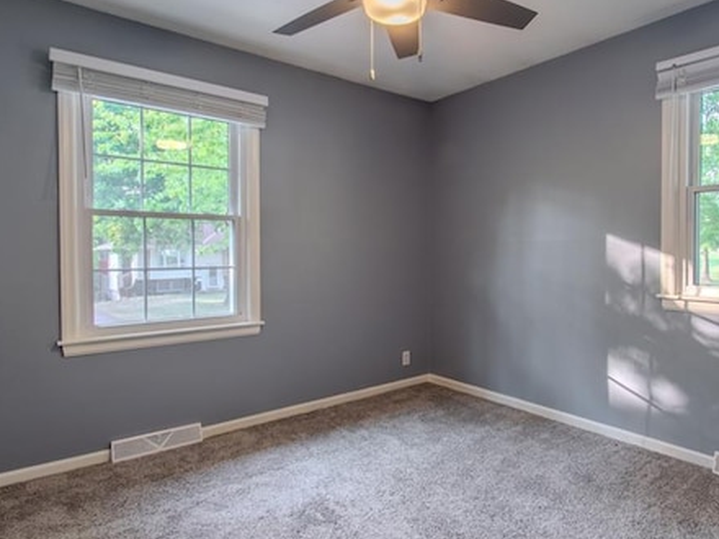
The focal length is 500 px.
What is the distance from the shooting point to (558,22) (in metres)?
2.76

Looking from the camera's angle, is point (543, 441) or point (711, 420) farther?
point (543, 441)

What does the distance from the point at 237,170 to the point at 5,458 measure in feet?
6.65

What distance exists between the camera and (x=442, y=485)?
252 centimetres

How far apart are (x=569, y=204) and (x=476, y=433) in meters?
1.65

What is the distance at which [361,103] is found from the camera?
156 inches

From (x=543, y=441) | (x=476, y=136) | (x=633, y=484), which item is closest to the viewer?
(x=633, y=484)

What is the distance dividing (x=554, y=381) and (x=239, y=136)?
276 cm

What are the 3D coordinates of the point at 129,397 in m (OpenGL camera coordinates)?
(-1.32, -0.75, -3.08)

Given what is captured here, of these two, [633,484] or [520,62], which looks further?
[520,62]

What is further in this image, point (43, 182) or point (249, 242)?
point (249, 242)

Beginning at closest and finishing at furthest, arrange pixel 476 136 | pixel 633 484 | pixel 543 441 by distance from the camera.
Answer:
1. pixel 633 484
2. pixel 543 441
3. pixel 476 136

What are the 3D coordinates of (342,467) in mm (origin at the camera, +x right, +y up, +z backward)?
(-83, -1097, -2788)

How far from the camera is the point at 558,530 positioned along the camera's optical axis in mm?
2075

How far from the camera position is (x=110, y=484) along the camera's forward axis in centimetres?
272

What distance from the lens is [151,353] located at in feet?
10.3

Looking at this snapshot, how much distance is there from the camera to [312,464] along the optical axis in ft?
9.34

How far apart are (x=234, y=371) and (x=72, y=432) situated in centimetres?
92

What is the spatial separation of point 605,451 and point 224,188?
115 inches

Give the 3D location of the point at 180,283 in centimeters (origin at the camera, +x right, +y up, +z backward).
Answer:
(-112, -9, -329)

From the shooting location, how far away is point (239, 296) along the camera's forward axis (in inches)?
138

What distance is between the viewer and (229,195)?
345 centimetres

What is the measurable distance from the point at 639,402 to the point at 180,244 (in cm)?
302
